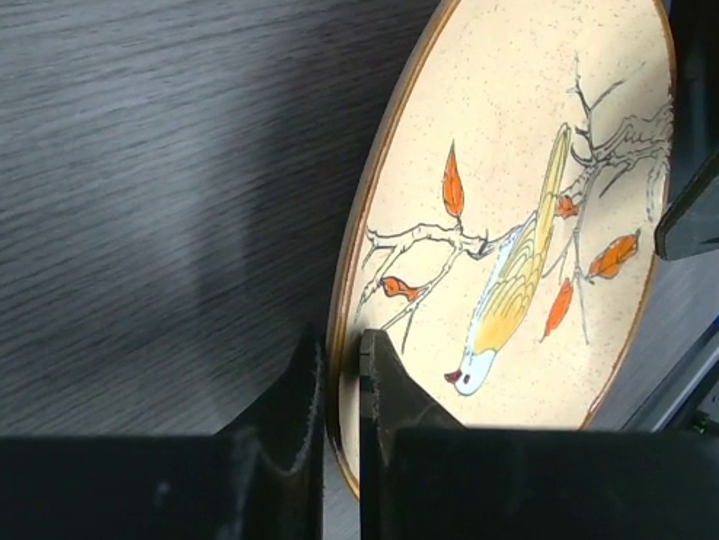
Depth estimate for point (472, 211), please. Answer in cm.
18.0 cm
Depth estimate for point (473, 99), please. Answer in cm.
16.6 cm
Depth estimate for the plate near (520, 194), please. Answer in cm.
19.7 cm
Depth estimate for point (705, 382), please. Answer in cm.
43.9 cm
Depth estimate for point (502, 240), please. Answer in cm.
19.8 cm
